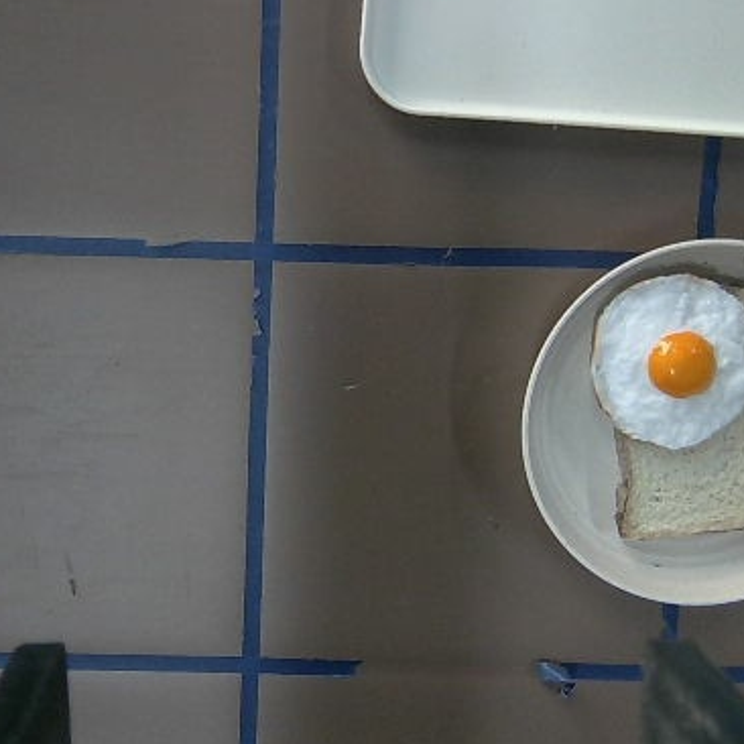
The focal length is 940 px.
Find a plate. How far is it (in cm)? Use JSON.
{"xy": [568, 448], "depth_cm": 52.3}
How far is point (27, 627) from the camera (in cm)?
54.2
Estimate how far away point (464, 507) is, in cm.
53.5
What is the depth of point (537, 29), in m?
0.50
